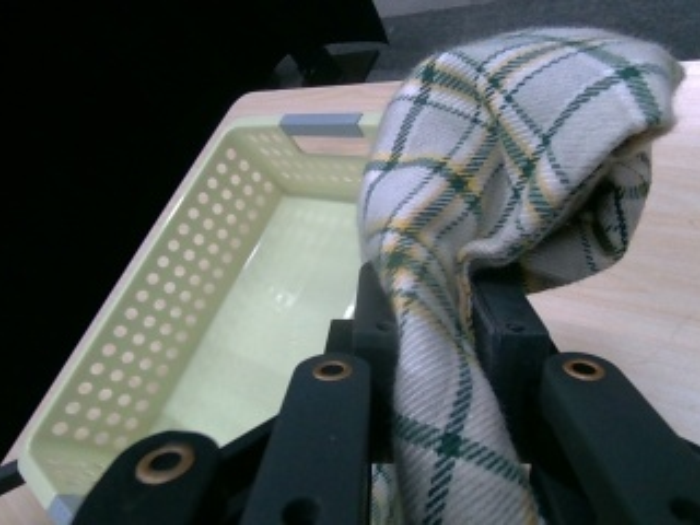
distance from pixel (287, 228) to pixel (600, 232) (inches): 14.0
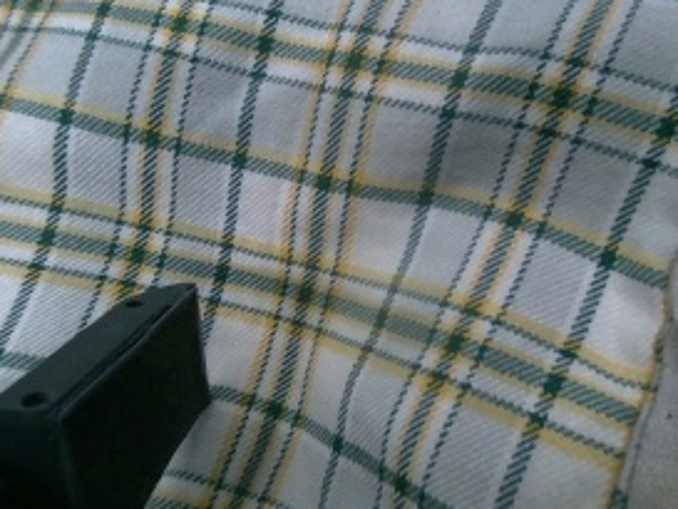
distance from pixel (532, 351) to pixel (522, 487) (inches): 0.8
